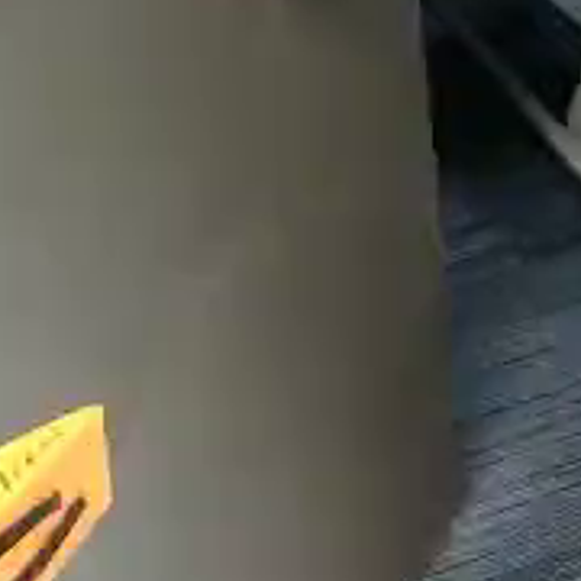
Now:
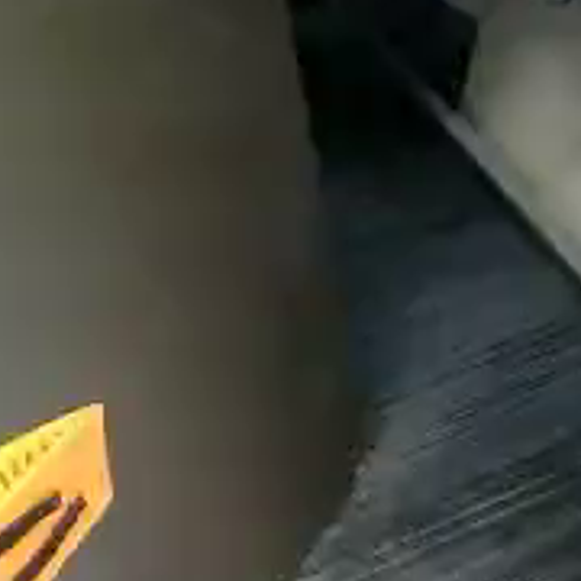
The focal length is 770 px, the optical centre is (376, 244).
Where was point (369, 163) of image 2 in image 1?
[467, 176]
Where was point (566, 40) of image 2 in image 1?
out of view
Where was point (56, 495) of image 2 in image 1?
on the gripper
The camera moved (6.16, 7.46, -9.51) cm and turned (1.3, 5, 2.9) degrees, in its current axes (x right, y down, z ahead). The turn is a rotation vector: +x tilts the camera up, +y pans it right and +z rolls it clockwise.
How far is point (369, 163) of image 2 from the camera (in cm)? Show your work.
Same point in image 1: (467, 176)
Lens distortion: small
Without the rotation = (467, 176) rotated by (-1.3, -5, -2.9) degrees = (396, 191)
Disparity in y = 191 - 163 = 28 px
Pixels from centre = 191 - 244 = -53 px
Depth = (focal length * move down - pixels from centre * move ahead) / disparity = (770 * 7.46 - (-53) * (-9.51)) / 28 = (5744.2 - 504.03) / 28 = 5240.17 / 28 = 187.1 cm
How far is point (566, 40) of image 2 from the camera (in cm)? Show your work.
Same point in image 1: out of view, so can't triangulate
Estimated depth ≈ 140.2 cm
